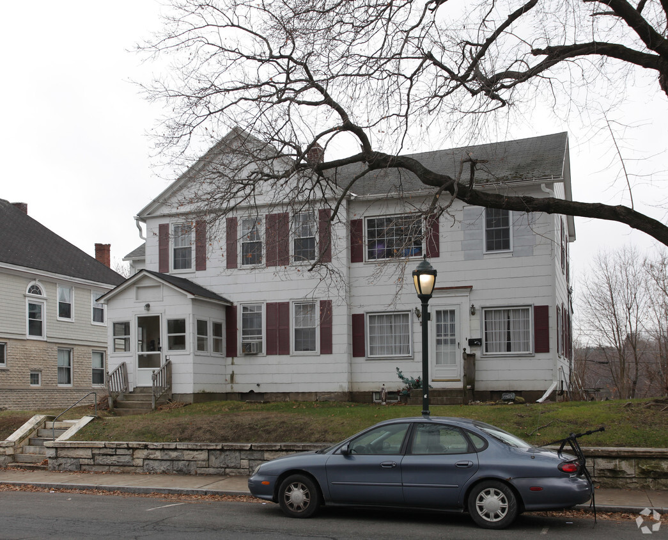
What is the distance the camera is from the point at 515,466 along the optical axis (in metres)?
8.66

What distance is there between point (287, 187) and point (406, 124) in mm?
10018

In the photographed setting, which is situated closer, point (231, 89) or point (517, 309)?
point (231, 89)

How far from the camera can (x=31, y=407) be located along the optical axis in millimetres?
28422

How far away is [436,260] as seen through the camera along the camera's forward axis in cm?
2084

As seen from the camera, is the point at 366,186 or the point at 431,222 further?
the point at 366,186

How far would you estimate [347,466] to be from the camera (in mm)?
9523

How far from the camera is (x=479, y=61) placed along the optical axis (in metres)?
12.9

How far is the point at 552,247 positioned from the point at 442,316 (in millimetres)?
3772

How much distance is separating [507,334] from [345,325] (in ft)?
16.2

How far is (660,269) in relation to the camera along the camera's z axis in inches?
1436

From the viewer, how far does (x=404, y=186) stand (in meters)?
22.1

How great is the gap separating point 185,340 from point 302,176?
949 cm

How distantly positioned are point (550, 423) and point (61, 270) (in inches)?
966

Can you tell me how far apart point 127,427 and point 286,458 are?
777 centimetres

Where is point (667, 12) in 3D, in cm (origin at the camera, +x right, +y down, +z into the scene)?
(569, -440, 1178)

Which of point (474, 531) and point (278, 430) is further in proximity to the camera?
point (278, 430)

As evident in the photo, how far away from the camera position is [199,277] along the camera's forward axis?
23.5 metres

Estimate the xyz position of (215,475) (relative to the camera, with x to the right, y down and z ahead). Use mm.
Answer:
(-2378, 4097, 13789)

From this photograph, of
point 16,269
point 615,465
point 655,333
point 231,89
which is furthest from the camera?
point 655,333

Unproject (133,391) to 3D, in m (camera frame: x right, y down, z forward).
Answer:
(-6.31, 3.84, 21.75)

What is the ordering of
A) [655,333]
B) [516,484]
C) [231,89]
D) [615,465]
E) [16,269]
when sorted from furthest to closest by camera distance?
1. [655,333]
2. [16,269]
3. [231,89]
4. [615,465]
5. [516,484]

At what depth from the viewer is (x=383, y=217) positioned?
854 inches
